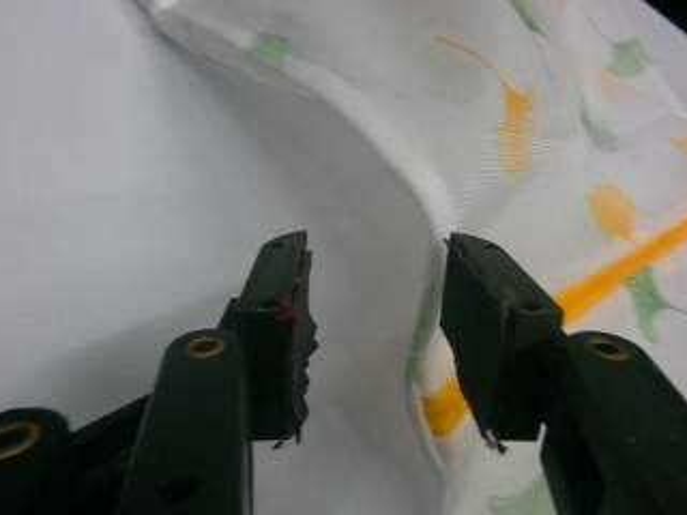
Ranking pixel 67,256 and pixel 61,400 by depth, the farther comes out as pixel 67,256.
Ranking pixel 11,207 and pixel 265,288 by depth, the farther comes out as pixel 11,207.
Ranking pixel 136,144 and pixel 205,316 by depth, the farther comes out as pixel 136,144.
